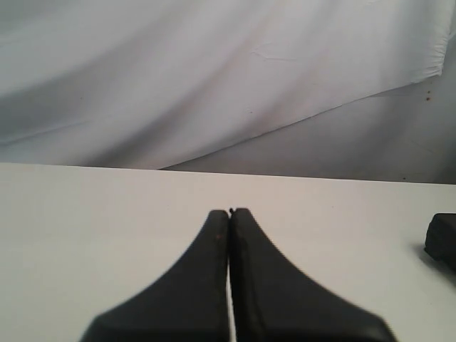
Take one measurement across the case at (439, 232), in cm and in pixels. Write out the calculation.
Real size ≈ 6.7 cm
Edge pixels: (439, 213), (439, 261)
Apparent size = 261 - 213 = 48 px
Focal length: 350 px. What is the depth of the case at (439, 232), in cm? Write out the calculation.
Depth = focal length * real size / apparent size = 350 * 6.7 / 48 = 48.9 cm
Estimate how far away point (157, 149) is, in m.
0.87
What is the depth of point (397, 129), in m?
0.95
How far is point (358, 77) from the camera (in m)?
0.86
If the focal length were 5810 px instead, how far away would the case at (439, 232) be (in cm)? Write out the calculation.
Depth = focal length * real size / apparent size = 5810 * 6.7 / 48 = 811.0 cm
